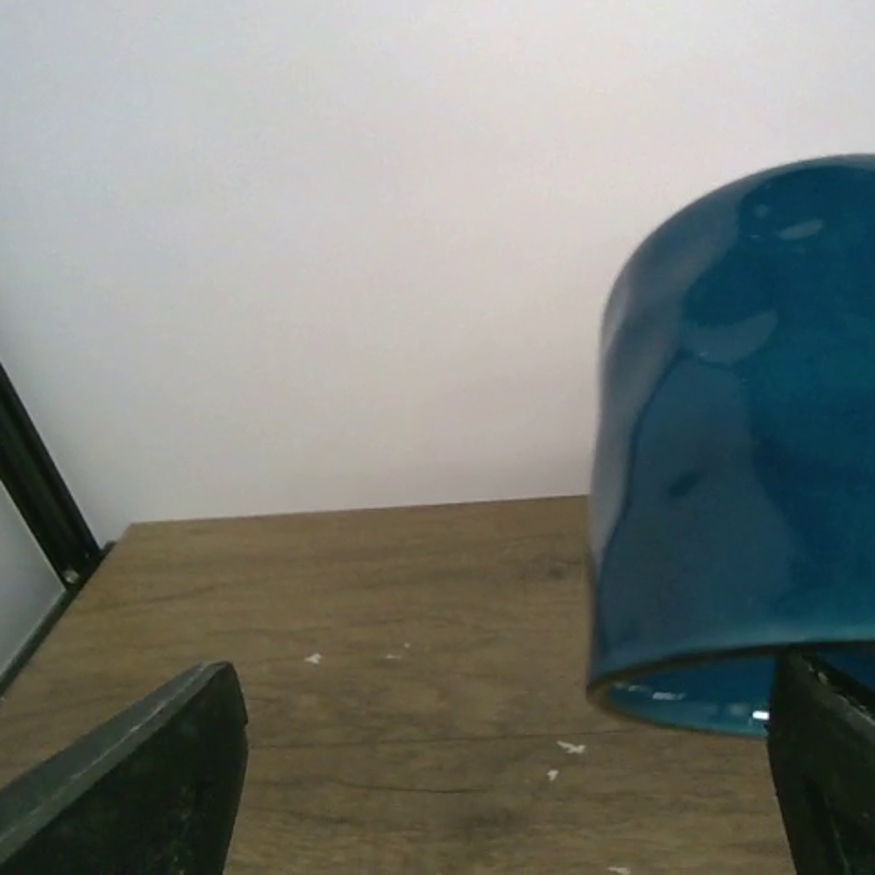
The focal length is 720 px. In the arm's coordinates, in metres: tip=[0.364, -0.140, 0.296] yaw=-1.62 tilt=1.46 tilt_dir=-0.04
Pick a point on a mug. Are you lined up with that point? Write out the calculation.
Mug: at (832, 429)
Spot straight below the gripper: below the image
Error right in the image ≈ 0.044 m
Error up in the image ≈ 0.014 m
Image right, in the arm's axes = (cos(yaw), sin(yaw)) = (cos(-1.62), sin(-1.62)) = (-0.049, -0.999)
Image up, in the arm's axes = (-sin(yaw), cos(yaw)) = (0.999, -0.049)
Move = error right · image right + error up · image up = 0.044 · (-0.049, -0.999) + 0.014 · (0.999, -0.049) = (0.012, -0.045) m
New position = tip + move = (0.364, -0.140) + (0.012, -0.045) = (0.376, -0.185) m
Distance to move = √(0.012² + (-0.045)²) = 0.047 m
Lined up (within 0.02 m)? 0.047 ≥ 0.02, so no
